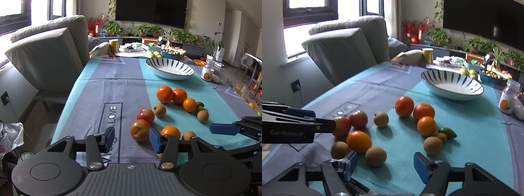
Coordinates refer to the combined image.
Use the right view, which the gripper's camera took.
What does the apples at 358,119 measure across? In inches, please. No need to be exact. The apples at 358,119 is roughly 1 in across.
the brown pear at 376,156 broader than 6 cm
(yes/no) No
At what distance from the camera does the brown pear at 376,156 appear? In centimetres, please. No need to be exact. The estimated depth of the brown pear at 376,156 from the camera is 18 cm.
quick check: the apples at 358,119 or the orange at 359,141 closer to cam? Between the apples at 358,119 and the orange at 359,141, the lens is nearest to the orange.
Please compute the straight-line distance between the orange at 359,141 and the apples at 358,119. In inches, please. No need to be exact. The distance separating the orange at 359,141 and the apples at 358,119 is roughly 2 in.
